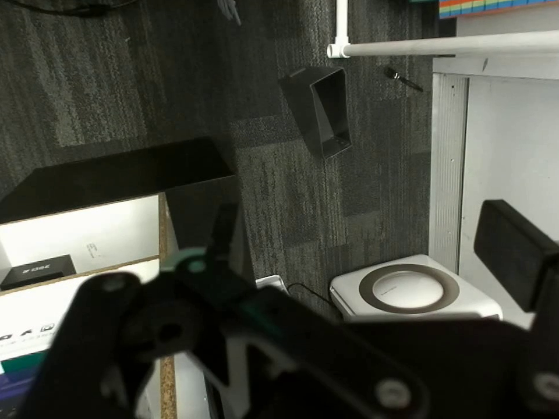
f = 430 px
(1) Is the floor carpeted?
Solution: Yes, it's carpeted
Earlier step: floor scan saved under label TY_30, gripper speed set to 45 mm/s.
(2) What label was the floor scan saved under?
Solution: TY_30
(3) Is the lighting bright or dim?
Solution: Fairly dim
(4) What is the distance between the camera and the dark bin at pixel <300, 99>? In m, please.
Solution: approximately 1.59m
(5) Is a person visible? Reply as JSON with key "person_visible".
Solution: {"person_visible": false}
